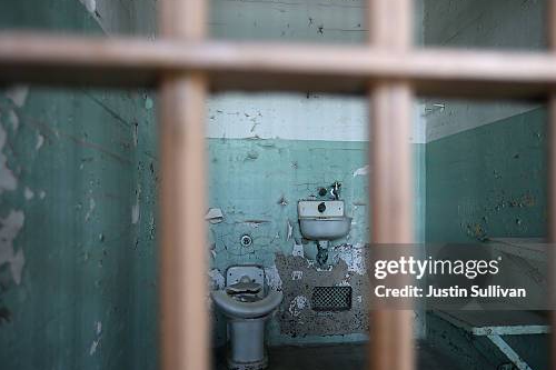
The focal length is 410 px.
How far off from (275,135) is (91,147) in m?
2.02

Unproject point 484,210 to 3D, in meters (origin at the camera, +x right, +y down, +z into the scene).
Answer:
(1.22, 0.15, 2.37)

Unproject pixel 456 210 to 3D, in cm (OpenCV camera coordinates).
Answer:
(120, 17, 270)

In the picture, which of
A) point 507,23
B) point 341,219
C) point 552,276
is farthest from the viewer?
point 341,219

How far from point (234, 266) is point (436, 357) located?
5.11ft

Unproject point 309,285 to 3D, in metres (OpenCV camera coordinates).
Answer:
(0.24, 0.76, 3.08)

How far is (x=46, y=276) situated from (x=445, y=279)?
2.52 m

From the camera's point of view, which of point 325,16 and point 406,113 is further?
point 325,16

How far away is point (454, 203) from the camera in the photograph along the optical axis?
108 inches

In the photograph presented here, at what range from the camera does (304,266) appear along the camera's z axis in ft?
10.1

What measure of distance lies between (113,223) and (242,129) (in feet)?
5.95

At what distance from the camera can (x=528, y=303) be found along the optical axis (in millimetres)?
1871

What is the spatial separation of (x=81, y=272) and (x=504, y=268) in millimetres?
2072

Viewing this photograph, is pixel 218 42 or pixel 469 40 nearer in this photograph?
pixel 218 42

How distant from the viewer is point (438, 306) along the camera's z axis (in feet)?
8.45

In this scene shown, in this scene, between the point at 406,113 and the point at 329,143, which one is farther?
the point at 329,143

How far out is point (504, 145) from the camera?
7.16ft

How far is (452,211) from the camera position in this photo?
2.77 meters

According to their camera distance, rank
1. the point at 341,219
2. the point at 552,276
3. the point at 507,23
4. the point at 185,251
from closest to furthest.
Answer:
the point at 185,251
the point at 552,276
the point at 507,23
the point at 341,219

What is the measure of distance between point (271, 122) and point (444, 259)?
1.54 metres

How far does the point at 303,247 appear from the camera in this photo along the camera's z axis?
3.06 m

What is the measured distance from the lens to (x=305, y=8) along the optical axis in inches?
123

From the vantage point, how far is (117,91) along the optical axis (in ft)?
4.55
